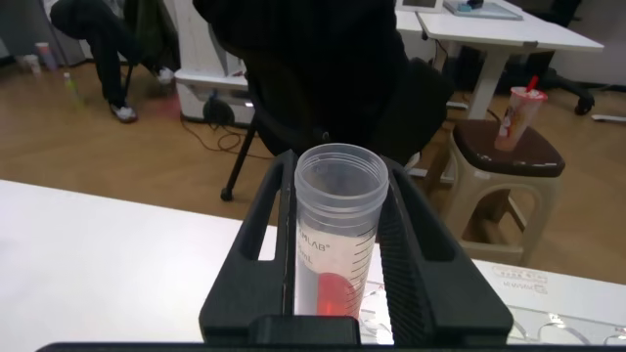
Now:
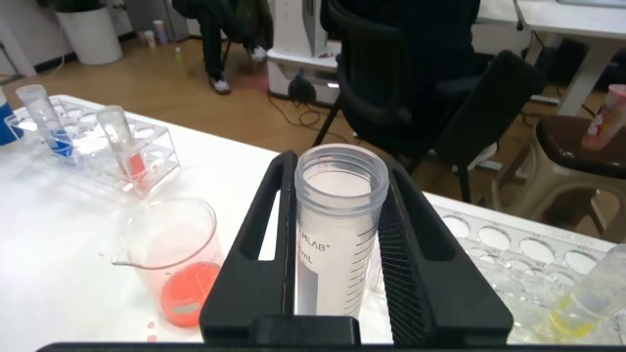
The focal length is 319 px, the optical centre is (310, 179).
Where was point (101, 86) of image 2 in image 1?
out of view
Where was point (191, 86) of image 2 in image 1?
[88, 116]
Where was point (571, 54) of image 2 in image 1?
[470, 62]
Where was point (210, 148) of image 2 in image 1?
[41, 209]
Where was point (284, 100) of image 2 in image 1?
[199, 124]
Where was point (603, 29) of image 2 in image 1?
[495, 37]
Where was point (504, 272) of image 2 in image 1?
out of view
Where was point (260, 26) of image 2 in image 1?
[166, 46]
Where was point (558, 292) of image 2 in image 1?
out of view
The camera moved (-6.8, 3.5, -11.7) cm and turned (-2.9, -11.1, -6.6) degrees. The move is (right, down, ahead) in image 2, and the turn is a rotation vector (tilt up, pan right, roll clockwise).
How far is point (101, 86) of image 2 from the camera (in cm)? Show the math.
Same point in image 1: out of view, so can't triangulate
Estimated depth ≈ 236.2 cm
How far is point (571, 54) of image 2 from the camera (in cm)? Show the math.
Same point in image 1: (470, 62)
Lens distortion: small
Without the rotation = (470, 62) rotated by (2.9, 11.1, 6.6) degrees = (578, 52)
Parallax in x = 578 − 571 = 7 px, too small to triangulate
Estimated depth ≈ 226.7 cm
